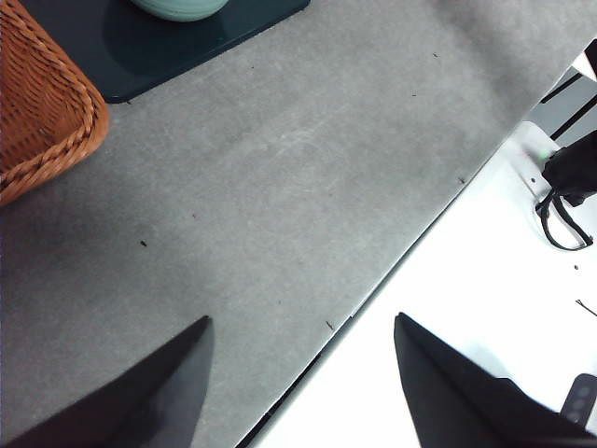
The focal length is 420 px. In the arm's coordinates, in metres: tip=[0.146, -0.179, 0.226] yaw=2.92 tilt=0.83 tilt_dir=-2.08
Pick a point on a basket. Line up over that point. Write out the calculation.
Basket: pixel (42, 112)
Going straight down, the gripper lands at: (222, 380)
Offset right in the picture ≈ -0.145 m
Offset up in the picture ≈ 0.173 m
Picture right, in the arm's axes = (cos(yaw), sin(yaw)) = (cos(2.92), sin(2.92)) = (-0.976, 0.220)
Picture up, in the arm's axes = (-sin(yaw), cos(yaw)) = (-0.220, -0.976)
Move = offset right × picture right + offset up × picture up = -0.145 × (-0.976, 0.220) + 0.173 × (-0.220, -0.976) = (0.103, -0.201) m
Target = tip + move = (0.146, -0.179) + (0.103, -0.201) = (0.249, -0.380) m
Distance to move = √(0.103² + (-0.201)²) = 0.226 m
Already lined up (within 0.02 m)? 0.226 ≥ 0.02, so no
